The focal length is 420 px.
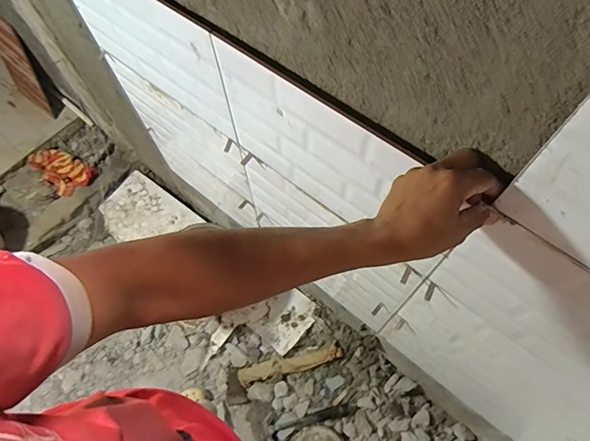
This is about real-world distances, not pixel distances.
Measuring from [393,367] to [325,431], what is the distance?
0.288m

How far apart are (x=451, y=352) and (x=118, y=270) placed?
72.6 centimetres

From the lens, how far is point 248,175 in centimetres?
88.4

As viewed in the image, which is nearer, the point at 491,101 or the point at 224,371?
the point at 491,101

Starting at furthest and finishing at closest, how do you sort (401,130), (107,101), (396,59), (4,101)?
(4,101) → (107,101) → (401,130) → (396,59)

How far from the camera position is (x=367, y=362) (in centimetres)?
135.3

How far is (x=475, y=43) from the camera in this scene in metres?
0.329

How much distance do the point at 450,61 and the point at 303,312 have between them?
1134 mm

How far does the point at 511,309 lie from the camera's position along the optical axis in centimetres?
55.7

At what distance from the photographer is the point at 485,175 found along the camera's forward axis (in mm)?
395

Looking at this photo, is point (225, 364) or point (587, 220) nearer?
point (587, 220)

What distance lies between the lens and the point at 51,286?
26.9 centimetres

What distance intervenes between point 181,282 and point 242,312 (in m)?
1.102

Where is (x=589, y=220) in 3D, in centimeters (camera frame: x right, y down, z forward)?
(25.2, 0.0, 35.9)

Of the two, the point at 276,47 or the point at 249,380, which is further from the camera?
the point at 249,380

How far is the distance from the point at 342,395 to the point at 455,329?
715 mm

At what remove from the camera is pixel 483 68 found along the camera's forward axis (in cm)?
34.2

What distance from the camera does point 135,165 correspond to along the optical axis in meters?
1.674

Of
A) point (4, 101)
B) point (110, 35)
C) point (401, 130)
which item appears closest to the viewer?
point (401, 130)

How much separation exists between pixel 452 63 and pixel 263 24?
238mm

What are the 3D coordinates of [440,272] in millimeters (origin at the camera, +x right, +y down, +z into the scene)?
(212, 76, 614)

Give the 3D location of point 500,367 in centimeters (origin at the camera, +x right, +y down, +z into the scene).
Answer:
(35.5, 25.5, 73.0)

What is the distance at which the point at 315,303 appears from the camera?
4.631 ft
